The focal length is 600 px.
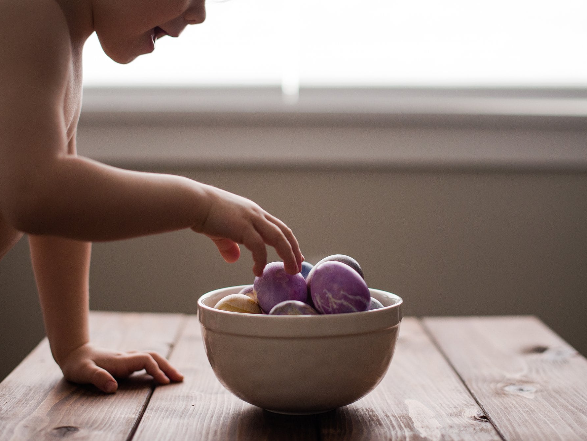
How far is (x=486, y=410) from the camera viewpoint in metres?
0.62

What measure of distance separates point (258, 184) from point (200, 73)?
0.31 meters

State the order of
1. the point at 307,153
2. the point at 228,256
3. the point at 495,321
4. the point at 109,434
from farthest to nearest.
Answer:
the point at 307,153, the point at 495,321, the point at 228,256, the point at 109,434

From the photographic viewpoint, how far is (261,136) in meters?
1.35

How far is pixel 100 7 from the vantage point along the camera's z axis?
70 centimetres

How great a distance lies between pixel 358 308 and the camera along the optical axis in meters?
0.57

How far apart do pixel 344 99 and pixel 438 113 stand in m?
0.23

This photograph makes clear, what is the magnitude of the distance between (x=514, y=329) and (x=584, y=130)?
595 millimetres

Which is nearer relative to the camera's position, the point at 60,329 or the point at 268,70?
the point at 60,329

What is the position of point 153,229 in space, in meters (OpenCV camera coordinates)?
(-0.13, 0.01, 0.55)

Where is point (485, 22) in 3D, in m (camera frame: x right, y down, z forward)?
(0.45, -0.47, 1.43)

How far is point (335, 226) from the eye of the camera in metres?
1.42

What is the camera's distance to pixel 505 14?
4.66ft

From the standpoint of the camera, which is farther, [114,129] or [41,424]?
[114,129]

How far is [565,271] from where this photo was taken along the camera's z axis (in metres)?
1.42

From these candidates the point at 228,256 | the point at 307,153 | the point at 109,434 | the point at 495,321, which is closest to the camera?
the point at 109,434

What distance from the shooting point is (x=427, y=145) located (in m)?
1.36

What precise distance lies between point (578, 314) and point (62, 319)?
1184 millimetres

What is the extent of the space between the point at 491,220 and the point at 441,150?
211mm

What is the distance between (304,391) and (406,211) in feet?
3.00

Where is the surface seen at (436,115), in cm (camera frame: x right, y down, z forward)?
(32, -23, 133)

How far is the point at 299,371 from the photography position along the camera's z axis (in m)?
0.55

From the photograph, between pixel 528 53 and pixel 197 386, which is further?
pixel 528 53
